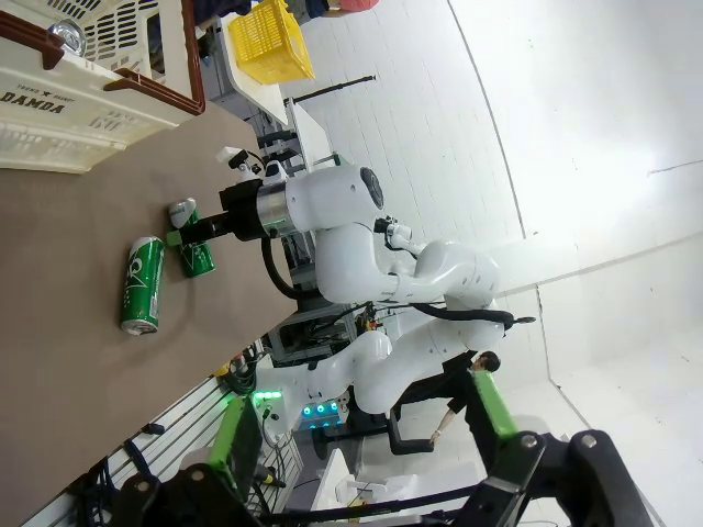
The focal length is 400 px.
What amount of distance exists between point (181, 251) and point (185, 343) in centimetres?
17.1

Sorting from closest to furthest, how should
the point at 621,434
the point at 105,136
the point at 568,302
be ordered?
1. the point at 105,136
2. the point at 621,434
3. the point at 568,302

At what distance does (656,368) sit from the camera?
2.719m

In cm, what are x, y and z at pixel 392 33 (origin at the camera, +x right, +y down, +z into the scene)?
(42.5, -217.0, 316.0)

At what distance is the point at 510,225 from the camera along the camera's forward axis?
130.24 inches

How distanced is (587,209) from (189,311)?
11.483 feet

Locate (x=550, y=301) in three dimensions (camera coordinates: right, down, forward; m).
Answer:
(1.896, 0.270, 3.352)

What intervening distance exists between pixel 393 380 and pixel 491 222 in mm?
2791

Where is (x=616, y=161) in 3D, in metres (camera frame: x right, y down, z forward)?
(2.458, -1.001, 2.936)

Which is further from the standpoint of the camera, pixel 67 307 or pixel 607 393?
pixel 607 393

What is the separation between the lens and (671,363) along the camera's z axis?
2.634 metres

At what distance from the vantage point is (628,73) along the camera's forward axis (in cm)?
270.9

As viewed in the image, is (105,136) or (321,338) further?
(321,338)

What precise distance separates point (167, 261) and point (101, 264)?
163 mm

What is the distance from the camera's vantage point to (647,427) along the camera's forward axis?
6.977 ft

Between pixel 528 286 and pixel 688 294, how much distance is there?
6.043ft

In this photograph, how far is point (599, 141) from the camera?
294.4 cm

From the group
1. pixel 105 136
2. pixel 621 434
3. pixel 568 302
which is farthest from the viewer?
pixel 568 302

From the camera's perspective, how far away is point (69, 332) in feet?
1.350

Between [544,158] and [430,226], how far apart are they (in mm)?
1214

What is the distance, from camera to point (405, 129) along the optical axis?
3.333 m

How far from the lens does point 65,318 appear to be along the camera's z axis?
40.9 cm

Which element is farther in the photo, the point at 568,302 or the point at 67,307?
the point at 568,302
